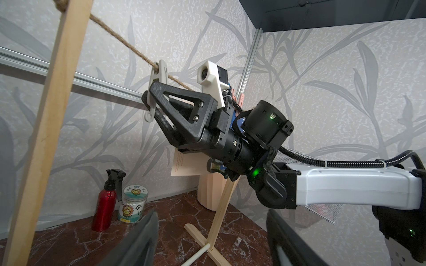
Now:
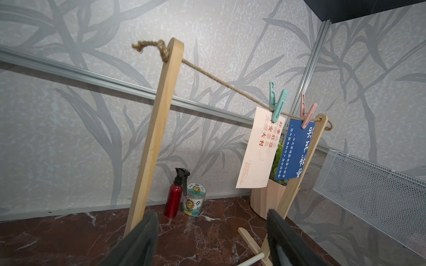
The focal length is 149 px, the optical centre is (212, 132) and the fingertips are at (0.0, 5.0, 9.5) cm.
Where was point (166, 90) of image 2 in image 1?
[64, 53]
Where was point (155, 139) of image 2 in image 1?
[48, 124]
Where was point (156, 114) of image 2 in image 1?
[48, 88]
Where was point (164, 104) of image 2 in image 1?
[63, 73]
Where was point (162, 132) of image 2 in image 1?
[62, 115]
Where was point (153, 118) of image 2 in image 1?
[44, 94]
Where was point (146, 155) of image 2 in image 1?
[32, 148]
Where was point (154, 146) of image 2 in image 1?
[47, 134]
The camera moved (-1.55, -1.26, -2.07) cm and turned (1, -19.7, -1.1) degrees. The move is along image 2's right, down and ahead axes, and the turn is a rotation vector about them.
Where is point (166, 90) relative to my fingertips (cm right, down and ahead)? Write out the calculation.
Same point in image 1: (64, 53)
Lens distortion: small
Without the rotation = (64, 53) rotated by (-1, 19.7, 1.1) degrees = (144, 71)
Parallax in x = 144 - 166 = -22 px
Pixels from centre = 144 - 212 = -68 px
Depth = (focal length · move right - pixels from centre · move ahead) / parallax = (149 · (-1.55) - (-68) · (-2.07)) / (-22) = (-230.95 - 140.76) / (-22) = -371.71 / (-22) = 16.9 cm
Right of the camera ≈ -5.1 cm
Down from the camera ≈ -4.4 cm
From the fingertips = (right, down, depth) - fingertips = (-5.1, -4.4, 16.9) - (0.0, 5.0, 9.5) = (-5.1, -9.4, 7.4) cm
Between the fingers? no
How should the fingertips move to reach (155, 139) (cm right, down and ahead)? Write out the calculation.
Same point in image 1: (48, 124)
Lens distortion: small
Without the rotation = (48, 124) rotated by (-1, 19.7, 1.1) degrees = (133, 126)
Parallax in x = 133 - 155 = -22 px
Pixels from centre = 133 - 212 = -79 px
Depth = (focal length · move right - pixels from centre · move ahead) / parallax = (149 · (-1.55) - (-79) · (-2.07)) / (-22) = (-230.95 - 163.53) / (-22) = -394.48 / (-22) = 17.9 cm
Right of the camera = (x - centre x) · depth / focal length = (155 - 212) · 17.9 / 149 = -6.8 cm
Down from the camera = (y - centre y) · depth / focal length = (139 - 132) · 17.9 / 149 = 0.8 cm
From the fingertips = (right, down, depth) - fingertips = (-6.8, 0.8, 17.9) - (0.0, 5.0, 9.5) = (-6.8, -4.2, 8.4) cm
Between the fingers? no
